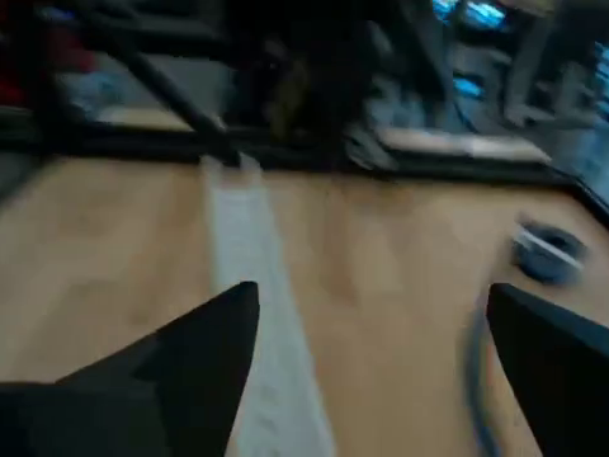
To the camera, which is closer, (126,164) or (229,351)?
(229,351)

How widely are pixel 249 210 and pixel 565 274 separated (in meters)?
0.355

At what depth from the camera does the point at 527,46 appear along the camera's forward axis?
1.892 m

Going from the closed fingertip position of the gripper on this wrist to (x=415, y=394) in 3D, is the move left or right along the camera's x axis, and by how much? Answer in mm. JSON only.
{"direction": "right", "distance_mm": 67}

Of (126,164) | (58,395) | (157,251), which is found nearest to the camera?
(58,395)

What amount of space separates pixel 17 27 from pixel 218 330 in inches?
21.12

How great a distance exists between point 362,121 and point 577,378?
19.66 inches

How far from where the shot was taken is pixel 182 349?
70 mm

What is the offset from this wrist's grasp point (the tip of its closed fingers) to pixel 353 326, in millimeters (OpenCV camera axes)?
(25, 67, 251)

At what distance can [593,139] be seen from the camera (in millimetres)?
2442

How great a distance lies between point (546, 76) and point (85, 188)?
2.124 m

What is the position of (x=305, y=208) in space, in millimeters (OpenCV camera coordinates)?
(2, -24, 503)

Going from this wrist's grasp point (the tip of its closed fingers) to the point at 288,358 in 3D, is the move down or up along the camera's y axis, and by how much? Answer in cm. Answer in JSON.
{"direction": "down", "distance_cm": 8.4}

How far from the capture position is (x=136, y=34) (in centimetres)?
81.8

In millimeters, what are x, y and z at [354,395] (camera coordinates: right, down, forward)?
(38, 125, 306)

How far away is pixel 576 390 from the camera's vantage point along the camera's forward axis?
0.068 metres

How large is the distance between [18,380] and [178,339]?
0.302 metres

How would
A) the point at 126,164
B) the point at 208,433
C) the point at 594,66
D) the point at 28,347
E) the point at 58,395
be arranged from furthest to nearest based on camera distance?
1. the point at 594,66
2. the point at 126,164
3. the point at 28,347
4. the point at 208,433
5. the point at 58,395

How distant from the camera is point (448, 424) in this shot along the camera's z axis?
0.294 m

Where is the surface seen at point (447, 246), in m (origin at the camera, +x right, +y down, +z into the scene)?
(0.164, 0.021, 0.462)

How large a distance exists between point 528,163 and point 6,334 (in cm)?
66.8

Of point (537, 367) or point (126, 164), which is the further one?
point (126, 164)

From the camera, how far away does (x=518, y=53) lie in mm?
1949

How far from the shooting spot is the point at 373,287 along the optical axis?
0.400m

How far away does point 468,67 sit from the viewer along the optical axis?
229.8cm

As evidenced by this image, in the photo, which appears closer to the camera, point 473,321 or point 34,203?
point 473,321

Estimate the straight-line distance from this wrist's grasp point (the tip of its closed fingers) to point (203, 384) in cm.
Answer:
5.0
